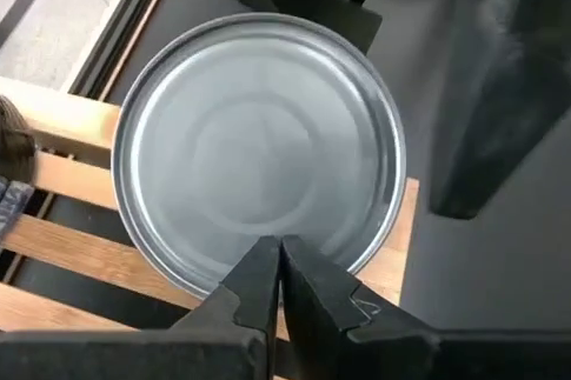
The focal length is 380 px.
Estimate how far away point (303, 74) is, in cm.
11.2
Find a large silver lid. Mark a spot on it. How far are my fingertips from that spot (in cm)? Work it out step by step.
Where the fingertips would meet: at (280, 251), depth ≈ 11.0 cm
Large silver lid: at (258, 147), depth ≈ 11.6 cm
Ahead = object depth - fingertip depth = 11.6 - 11.0 = 0.6 cm
Right of the fingertips ≈ -0.6 cm
Down from the fingertips ≈ -3.0 cm
Distance = √(ahead² + right² + down²) = √(0.6² + (-0.6)² + (-3.0)²) = 3.1 cm
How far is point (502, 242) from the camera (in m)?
0.30
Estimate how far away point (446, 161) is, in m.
0.08
